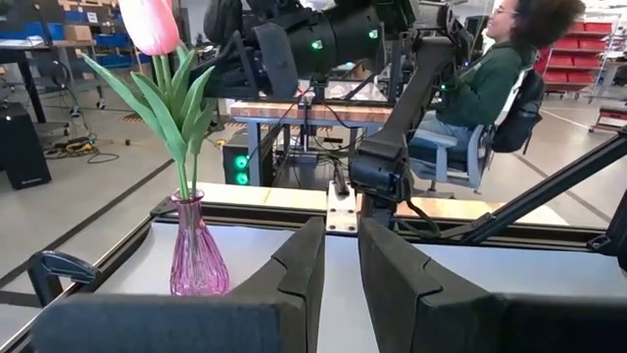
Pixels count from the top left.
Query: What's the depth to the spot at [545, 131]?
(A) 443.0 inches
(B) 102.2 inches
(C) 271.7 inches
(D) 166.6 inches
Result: (D)
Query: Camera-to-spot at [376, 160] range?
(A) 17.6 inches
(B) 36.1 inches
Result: (A)
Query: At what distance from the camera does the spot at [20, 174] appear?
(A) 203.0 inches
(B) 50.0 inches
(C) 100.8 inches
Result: (C)
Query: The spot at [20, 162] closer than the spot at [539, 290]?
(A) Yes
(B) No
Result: (B)
